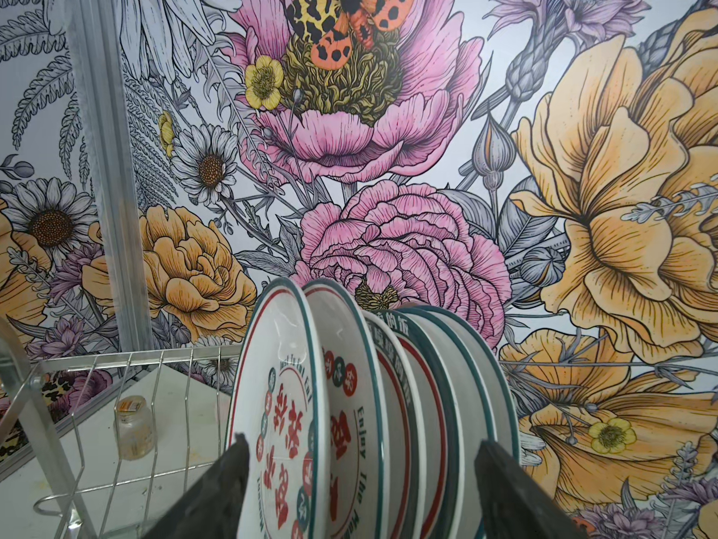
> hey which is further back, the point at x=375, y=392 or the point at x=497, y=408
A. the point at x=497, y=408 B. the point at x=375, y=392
A
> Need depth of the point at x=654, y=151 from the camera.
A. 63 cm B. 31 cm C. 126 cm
B
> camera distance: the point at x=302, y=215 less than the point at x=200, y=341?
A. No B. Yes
B
